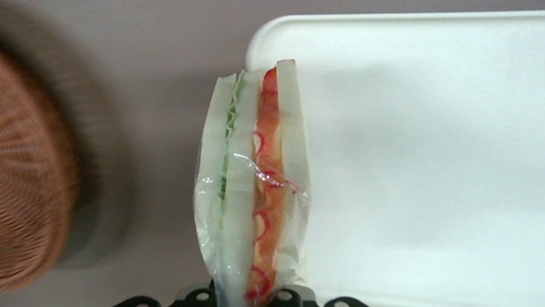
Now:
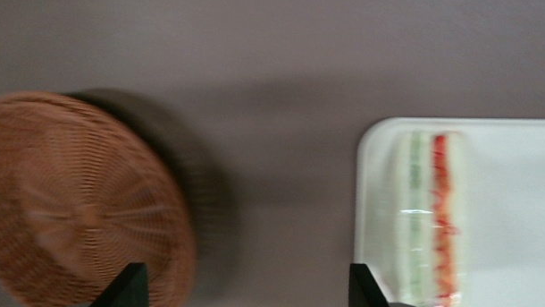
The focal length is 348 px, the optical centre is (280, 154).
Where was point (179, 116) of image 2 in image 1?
[51, 28]
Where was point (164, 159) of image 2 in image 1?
[42, 82]
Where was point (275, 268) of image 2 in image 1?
[176, 209]
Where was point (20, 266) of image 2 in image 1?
out of view
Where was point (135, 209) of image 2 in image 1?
[13, 142]
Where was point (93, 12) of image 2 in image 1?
out of view
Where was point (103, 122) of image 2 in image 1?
out of view
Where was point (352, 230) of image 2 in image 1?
hidden
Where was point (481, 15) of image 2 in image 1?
out of view
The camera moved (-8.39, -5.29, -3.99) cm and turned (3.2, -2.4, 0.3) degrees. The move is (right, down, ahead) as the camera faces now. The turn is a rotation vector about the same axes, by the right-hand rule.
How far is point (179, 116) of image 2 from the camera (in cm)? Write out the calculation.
In image 1: (51, 28)
Lens distortion: small
Corrected for the turn = (51, 28) rotated by (-3.2, 2.4, -0.3) degrees = (75, 54)
Parallax in x = 75 - 179 = -104 px
Pixels from centre = 75 - 280 = -205 px
Depth = (focal length × move right - pixels from centre × move ahead) / parallax = (348 × (-8.39) - (-205) × (-3.99)) / (-104) = (-2919.72 - 817.95) / (-104) = -3737.67 / (-104) = 35.9 cm
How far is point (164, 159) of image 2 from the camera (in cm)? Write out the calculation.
In image 1: (42, 82)
Lens distortion: small
Corrected for the turn = (42, 82) rotated by (-3.2, 2.4, -0.3) degrees = (65, 105)
Parallax in x = 65 - 164 = -99 px
Pixels from centre = 65 - 280 = -215 px
Depth = (focal length × move right - pixels from centre × move ahead) / parallax = (348 × (-8.39) - (-215) × (-3.99)) / (-99) = (-2919.72 - 857.85) / (-99) = -3777.57 / (-99) = 38.2 cm
